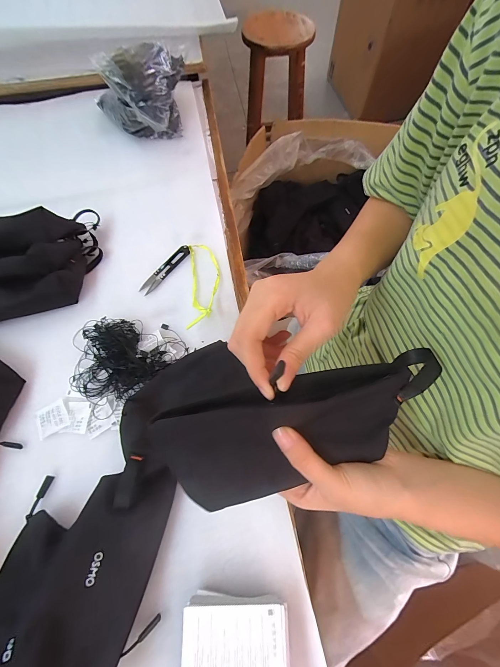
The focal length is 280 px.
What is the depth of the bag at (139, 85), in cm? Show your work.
Edges: (142, 42), (142, 137)
Real size: about 17.9 cm
Size in the image = 137 - 42 = 95 px
Depth = focal length * real size / size in the image = 280 * 17.9 / 95 = 52.8 cm
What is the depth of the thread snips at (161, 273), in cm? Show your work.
Edges: (141, 291), (187, 245)
Real size: about 10.2 cm
Size in the image = sqrt((187 - 141)^2 + (291 - 245)^2) = 65 px
Depth = focal length * real size / size in the image = 280 * 10.2 / 65 = 43.9 cm
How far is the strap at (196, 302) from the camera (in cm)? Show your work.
Edges: (196, 244), (193, 327)
Real size: about 12.4 cm
Size in the image = sqrt((196 - 193)^2 + (327 - 244)^2) = 83 px
Depth = focal length * real size / size in the image = 280 * 12.4 / 83 = 41.8 cm
